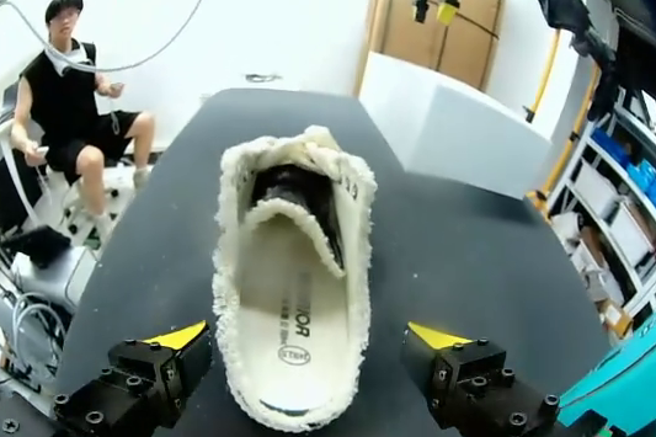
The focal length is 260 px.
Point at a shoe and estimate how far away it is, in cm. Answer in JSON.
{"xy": [291, 259], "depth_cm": 17.0}
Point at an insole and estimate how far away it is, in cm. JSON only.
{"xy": [293, 303], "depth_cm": 15.3}
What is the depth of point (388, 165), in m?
0.364
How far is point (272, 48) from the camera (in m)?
1.144
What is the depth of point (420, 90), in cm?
30.2
